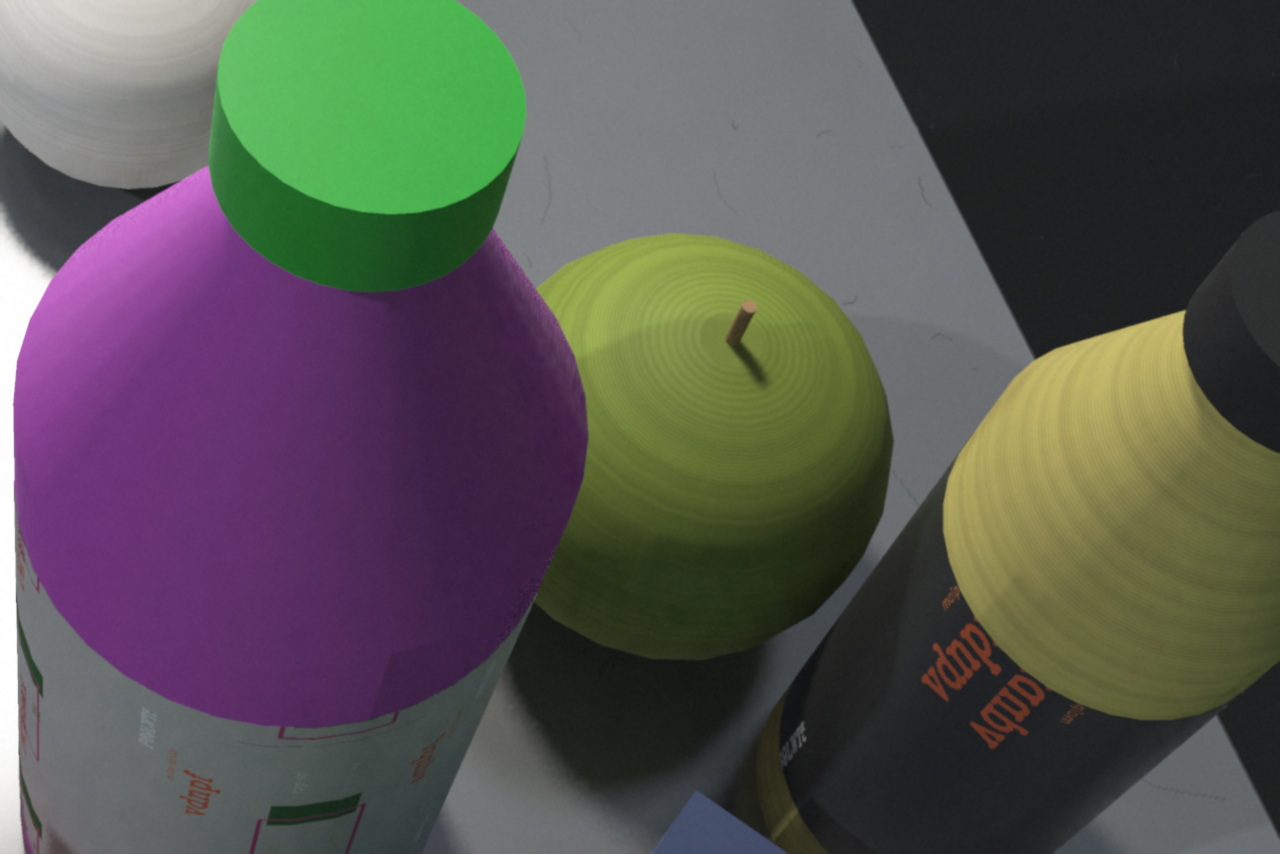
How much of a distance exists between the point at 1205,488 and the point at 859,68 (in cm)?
23.7

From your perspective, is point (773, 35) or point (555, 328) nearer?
point (555, 328)

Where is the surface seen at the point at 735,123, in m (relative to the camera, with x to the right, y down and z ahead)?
(0.021, -0.068, 0.471)

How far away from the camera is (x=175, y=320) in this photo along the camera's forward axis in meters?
0.221

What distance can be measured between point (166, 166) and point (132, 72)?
2.3 cm

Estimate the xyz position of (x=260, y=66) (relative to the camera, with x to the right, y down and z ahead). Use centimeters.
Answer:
(-3.6, -3.5, 20.2)

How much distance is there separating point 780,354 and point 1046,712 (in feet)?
0.263

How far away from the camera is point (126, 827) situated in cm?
28.9

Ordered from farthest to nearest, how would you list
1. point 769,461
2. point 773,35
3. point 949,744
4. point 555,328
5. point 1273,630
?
point 773,35, point 769,461, point 949,744, point 1273,630, point 555,328

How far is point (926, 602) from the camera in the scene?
31.4 centimetres

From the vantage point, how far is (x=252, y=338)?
8.51 inches

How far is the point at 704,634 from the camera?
0.360 meters

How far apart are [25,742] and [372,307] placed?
0.127 metres

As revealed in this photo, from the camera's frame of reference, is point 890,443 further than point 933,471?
No

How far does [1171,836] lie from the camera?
15.90 inches

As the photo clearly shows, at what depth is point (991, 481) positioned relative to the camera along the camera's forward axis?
0.964ft

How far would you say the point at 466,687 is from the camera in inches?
10.42
